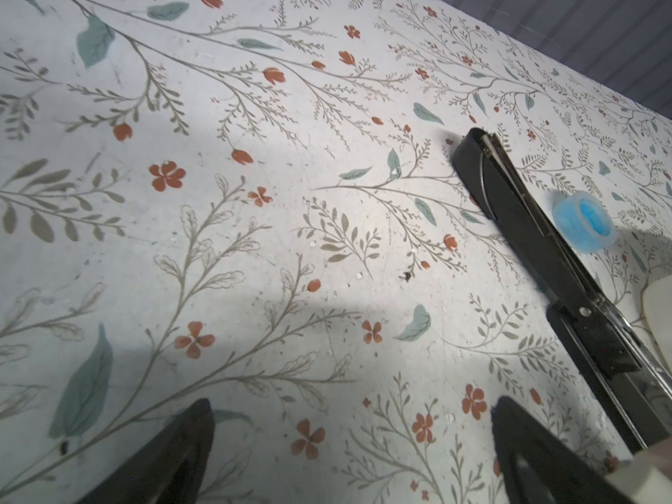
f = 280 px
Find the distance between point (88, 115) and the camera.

about 149 mm

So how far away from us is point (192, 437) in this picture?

about 85 mm

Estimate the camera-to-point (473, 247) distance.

about 200 mm

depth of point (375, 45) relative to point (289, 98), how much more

about 64 mm

